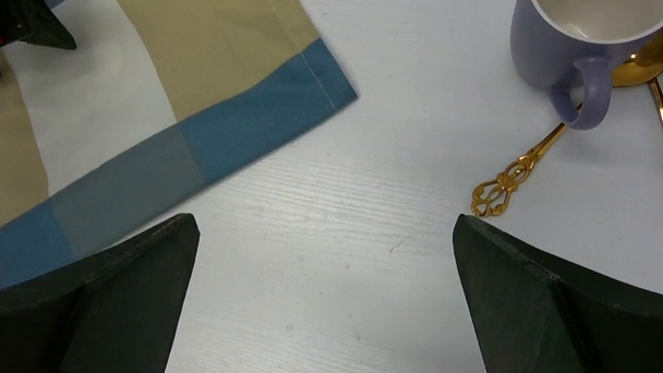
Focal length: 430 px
If you faced the camera, which of your ears, right or left, would be farther from the purple handle? Answer: right
Sideways bump of the purple handle with the gripper: trailing edge is right or left, camera view? Answer: left
